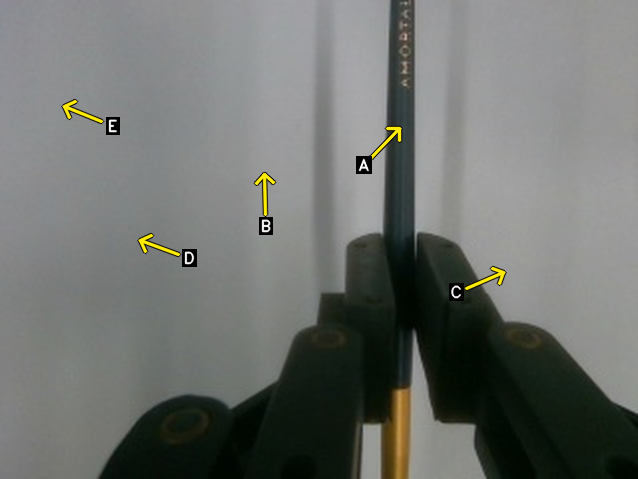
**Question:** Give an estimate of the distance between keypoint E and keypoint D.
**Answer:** 2.1 in.

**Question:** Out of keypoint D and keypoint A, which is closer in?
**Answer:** Keypoint A.

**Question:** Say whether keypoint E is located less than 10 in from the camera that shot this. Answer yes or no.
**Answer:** Yes.

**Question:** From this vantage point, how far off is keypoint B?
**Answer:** 6.3 in.

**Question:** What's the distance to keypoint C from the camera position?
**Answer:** 6.4 in.

